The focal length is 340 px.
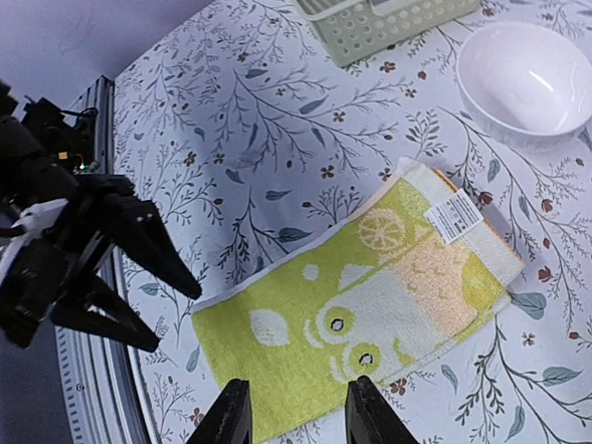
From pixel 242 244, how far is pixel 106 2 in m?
0.578

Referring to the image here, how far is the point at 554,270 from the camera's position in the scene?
0.205 meters

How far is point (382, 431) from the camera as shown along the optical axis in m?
0.064

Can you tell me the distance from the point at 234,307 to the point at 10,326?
0.625 ft

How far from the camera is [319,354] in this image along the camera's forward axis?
0.808ft

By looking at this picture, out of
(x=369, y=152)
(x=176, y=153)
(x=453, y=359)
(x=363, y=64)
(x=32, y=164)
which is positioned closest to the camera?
(x=32, y=164)

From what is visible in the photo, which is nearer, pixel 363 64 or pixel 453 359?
pixel 453 359

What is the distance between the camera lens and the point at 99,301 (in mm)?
224

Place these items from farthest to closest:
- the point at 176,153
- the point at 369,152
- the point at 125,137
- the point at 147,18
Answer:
the point at 147,18
the point at 125,137
the point at 176,153
the point at 369,152

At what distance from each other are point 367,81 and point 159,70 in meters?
0.374

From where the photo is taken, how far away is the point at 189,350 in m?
0.305

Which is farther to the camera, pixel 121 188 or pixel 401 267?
pixel 401 267

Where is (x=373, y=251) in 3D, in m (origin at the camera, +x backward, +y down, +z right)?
(-0.253, 0.022, 0.058)

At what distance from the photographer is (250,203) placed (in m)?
0.334

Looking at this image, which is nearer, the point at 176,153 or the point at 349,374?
the point at 349,374

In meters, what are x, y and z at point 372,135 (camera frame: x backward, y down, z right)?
(-0.306, -0.081, 0.071)

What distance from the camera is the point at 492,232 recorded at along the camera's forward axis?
0.207 meters

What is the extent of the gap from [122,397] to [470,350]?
1.163ft

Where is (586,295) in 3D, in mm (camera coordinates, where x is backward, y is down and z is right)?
(-187, 56, 216)

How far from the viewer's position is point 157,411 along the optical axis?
11.60 inches

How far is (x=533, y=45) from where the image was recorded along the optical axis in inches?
8.44

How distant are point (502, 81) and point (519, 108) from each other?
0.092 ft

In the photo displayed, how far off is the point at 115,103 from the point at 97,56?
175mm
